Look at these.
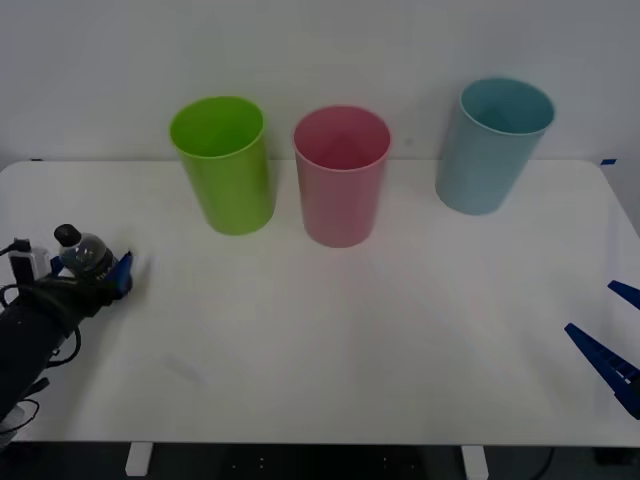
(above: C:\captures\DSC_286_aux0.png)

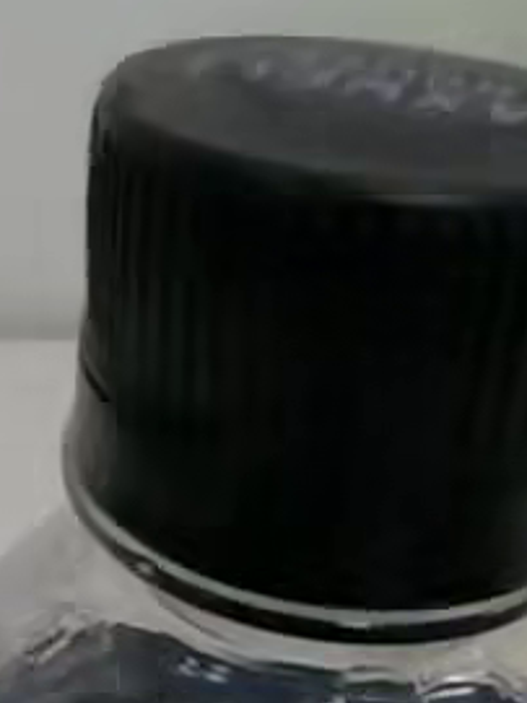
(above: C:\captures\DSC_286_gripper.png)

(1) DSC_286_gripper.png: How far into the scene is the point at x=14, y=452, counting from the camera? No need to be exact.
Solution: ~14 inches
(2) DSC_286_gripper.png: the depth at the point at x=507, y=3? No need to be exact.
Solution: ~16 inches
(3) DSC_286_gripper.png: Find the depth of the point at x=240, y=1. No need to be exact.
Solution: ~15 inches
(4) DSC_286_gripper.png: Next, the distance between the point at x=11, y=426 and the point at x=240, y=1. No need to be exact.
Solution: ~7 inches
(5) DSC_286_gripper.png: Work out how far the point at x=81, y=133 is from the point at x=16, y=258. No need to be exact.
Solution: ~2 inches
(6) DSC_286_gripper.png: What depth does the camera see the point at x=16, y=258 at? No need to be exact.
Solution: ~16 inches
